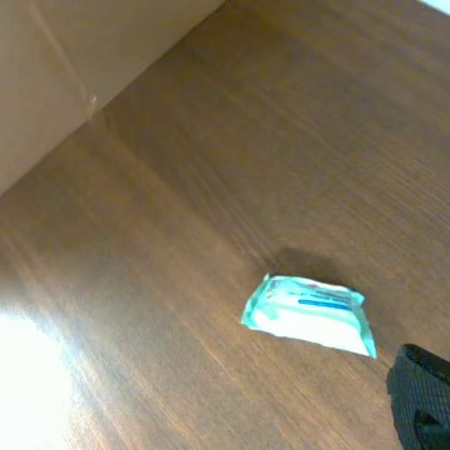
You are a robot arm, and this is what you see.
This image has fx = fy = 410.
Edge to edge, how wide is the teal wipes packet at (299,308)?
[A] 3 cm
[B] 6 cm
B
